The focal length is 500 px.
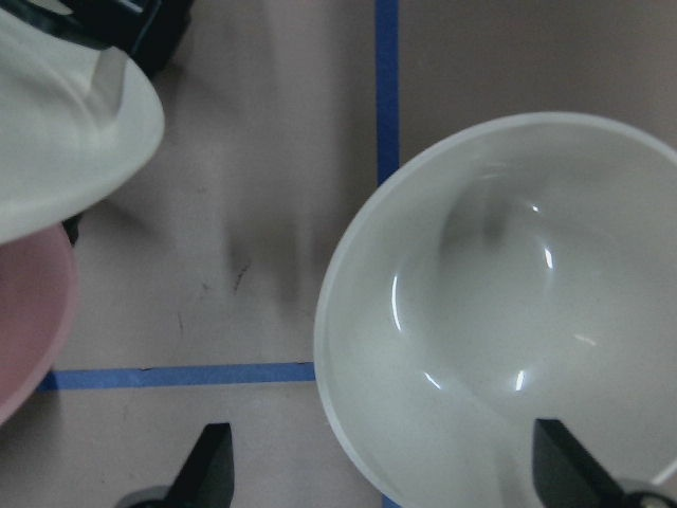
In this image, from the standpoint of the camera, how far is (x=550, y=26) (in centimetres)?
21.6

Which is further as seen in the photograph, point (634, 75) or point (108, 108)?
point (634, 75)

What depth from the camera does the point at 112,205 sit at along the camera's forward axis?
230mm

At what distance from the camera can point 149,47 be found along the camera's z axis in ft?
0.64

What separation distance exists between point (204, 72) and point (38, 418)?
19.5cm

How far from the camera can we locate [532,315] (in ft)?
0.78

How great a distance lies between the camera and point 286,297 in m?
0.24

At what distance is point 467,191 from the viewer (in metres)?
0.23

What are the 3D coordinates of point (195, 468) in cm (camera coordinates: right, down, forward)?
(-3.6, 5.0, 11.6)

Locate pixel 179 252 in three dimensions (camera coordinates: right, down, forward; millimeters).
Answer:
(-80, 0, 236)

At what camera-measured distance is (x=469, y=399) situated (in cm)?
23.7

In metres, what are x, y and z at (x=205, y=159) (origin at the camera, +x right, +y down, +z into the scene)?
(-0.065, -0.043, 0.226)

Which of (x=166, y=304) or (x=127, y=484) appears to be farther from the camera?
(x=127, y=484)

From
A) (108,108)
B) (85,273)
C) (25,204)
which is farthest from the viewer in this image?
(85,273)

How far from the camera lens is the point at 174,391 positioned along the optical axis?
0.832 ft

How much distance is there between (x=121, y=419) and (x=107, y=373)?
0.03 meters

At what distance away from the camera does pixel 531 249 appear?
0.23m

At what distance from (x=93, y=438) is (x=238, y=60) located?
20.4 cm

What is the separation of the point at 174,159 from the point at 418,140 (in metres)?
0.11

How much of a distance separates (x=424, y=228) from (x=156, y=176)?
0.13 meters

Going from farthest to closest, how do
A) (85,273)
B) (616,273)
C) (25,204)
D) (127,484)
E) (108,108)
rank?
1. (127,484)
2. (85,273)
3. (616,273)
4. (108,108)
5. (25,204)

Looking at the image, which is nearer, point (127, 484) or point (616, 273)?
point (616, 273)

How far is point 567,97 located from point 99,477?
30.3cm
